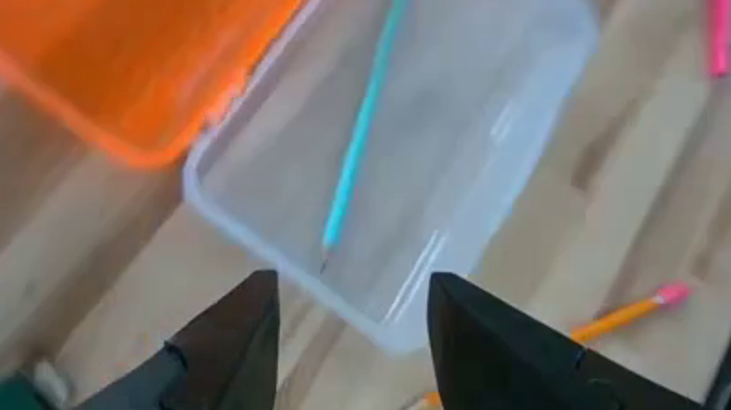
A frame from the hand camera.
Is a green pencil visible? Answer: Yes
Let me know the depth of the spot at pixel (313, 122). Roughly is fine. Answer: Around 30 cm
